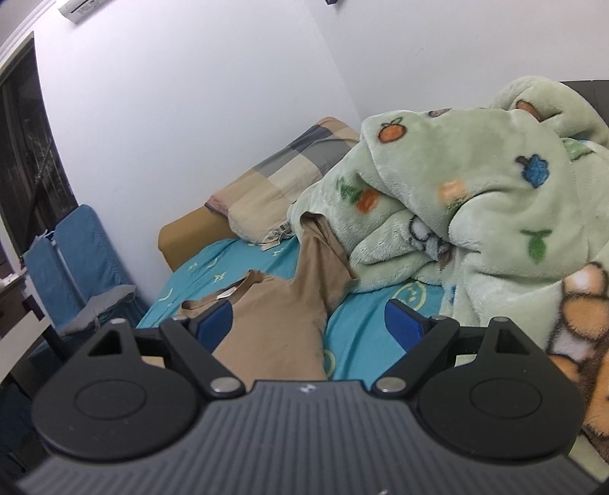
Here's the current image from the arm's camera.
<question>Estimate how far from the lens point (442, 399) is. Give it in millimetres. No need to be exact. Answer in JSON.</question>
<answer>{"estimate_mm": 49}</answer>
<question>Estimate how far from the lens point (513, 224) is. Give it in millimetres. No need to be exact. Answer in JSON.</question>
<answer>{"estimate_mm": 221}</answer>
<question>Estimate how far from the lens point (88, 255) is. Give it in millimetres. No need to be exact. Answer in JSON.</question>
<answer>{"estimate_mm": 1179}</answer>
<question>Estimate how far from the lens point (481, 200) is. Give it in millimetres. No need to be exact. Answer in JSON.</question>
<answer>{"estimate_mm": 270}</answer>
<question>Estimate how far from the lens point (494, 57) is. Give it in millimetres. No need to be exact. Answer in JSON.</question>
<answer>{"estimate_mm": 383}</answer>
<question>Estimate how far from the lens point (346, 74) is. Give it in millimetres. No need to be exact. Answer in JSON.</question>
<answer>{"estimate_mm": 1126}</answer>
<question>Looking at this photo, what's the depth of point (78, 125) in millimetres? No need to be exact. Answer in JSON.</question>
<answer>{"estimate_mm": 1037}</answer>
